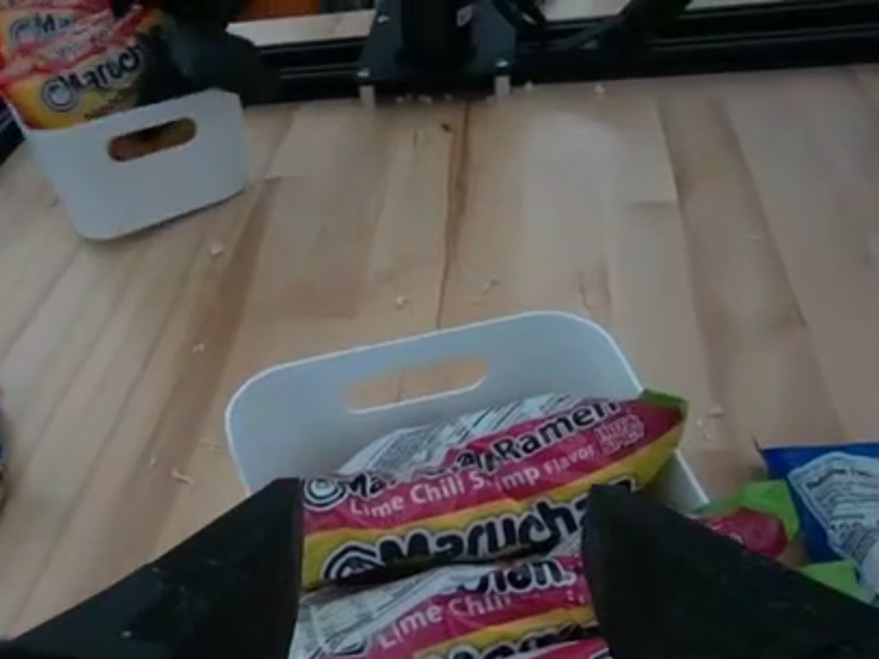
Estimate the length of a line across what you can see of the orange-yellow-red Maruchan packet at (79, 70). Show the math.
Physical span ~ 8.7 cm
Edge pixels: (0, 96), (144, 50)
Span in pixels = sqrt((144 - 0)**2 + (96 - 50)**2) = 151 px
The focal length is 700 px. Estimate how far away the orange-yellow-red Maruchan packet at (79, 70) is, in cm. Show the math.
Depth = focal length * physical span / span in pixels = 700 * 8.7 / 151 = 40.3 cm
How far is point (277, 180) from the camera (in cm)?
51.0
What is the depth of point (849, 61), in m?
0.53
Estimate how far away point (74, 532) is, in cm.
32.3
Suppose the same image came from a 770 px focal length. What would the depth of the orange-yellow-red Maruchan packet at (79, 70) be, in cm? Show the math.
Depth = focal length * physical span / span in pixels = 770 * 8.7 / 151 = 44.4 cm
